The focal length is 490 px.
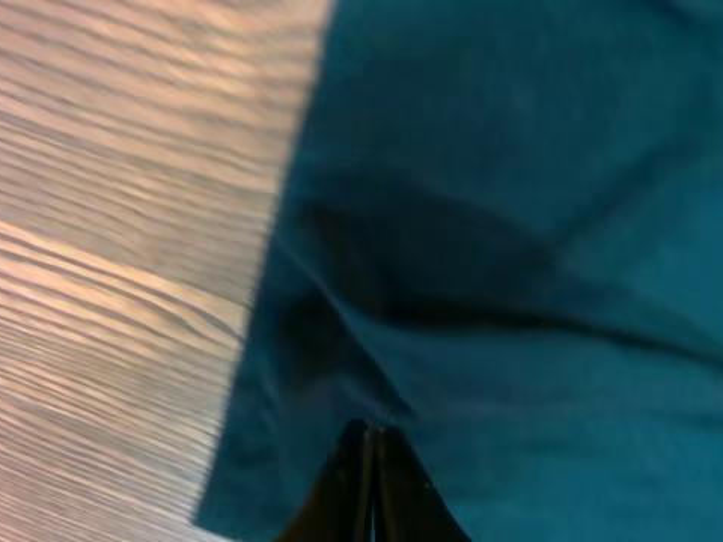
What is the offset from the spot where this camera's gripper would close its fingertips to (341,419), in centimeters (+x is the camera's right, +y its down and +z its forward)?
(-0.9, 2.2, 8.8)

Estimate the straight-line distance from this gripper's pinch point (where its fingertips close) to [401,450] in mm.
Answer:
19

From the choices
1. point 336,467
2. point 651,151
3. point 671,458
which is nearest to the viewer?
point 336,467

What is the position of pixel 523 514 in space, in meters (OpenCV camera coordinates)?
(0.061, 0.092, 0.181)

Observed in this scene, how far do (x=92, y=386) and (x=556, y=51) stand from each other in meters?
0.21

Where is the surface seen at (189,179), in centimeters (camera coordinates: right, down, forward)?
(-6.0, -3.2, 17.2)

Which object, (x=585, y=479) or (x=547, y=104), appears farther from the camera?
(x=585, y=479)

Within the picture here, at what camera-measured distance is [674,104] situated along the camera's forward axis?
0.467ft

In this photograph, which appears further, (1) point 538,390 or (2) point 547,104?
(1) point 538,390

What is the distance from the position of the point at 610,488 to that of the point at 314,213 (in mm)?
146

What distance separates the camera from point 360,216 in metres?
0.17

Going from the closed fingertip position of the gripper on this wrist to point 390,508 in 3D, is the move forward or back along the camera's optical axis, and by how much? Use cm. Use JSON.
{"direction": "back", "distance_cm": 3.1}

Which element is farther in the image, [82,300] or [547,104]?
[82,300]

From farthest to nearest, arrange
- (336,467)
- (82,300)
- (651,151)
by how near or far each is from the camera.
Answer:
1. (82,300)
2. (651,151)
3. (336,467)

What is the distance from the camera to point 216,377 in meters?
0.19

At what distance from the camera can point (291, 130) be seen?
0.16m

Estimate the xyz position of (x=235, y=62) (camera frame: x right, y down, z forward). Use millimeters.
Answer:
(-41, -68, 161)

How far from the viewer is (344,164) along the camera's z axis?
16.2cm

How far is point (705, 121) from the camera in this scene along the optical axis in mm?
142

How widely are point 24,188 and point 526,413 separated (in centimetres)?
20.0

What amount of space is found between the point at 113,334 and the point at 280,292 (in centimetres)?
7.0

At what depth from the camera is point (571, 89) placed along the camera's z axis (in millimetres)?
146

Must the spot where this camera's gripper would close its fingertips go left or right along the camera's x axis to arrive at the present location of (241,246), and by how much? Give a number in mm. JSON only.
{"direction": "left", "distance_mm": 44}

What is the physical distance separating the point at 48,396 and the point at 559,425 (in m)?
0.20

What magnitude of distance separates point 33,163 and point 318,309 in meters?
0.12

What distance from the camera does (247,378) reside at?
0.605 feet

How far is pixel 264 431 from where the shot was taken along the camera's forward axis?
188 mm
